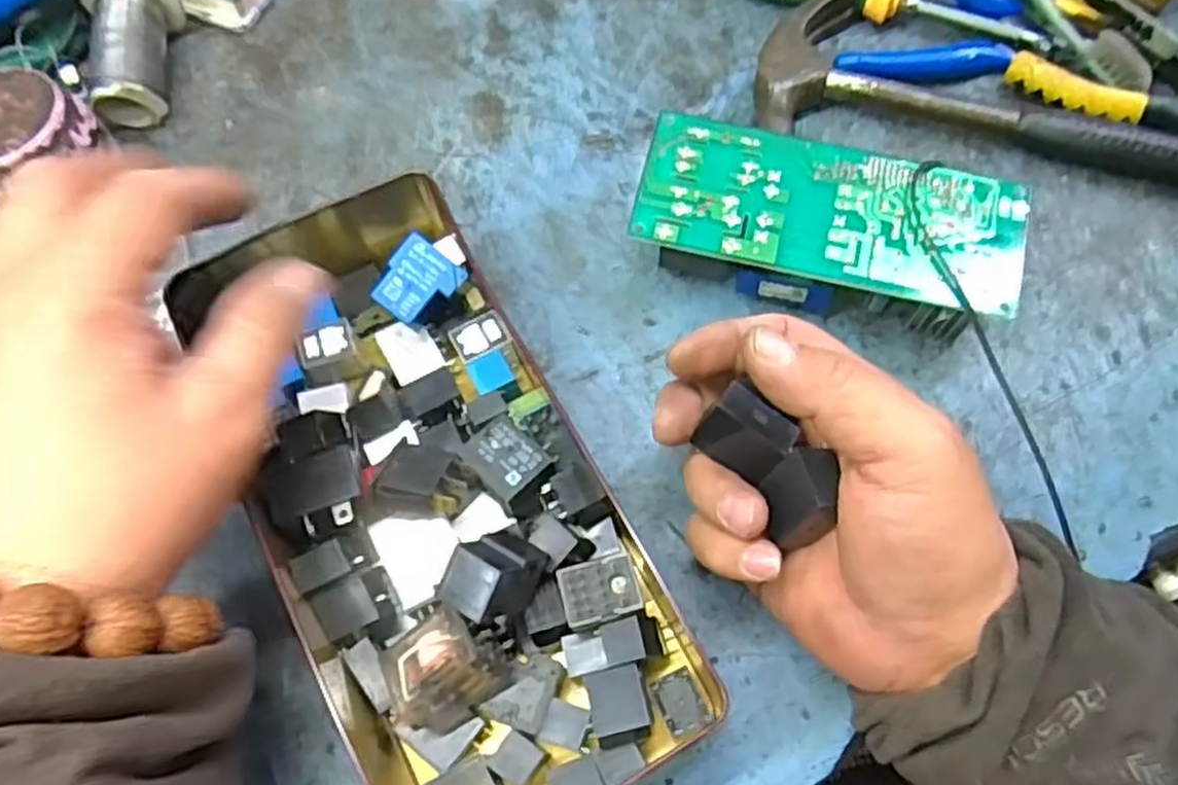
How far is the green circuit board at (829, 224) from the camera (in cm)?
35.5
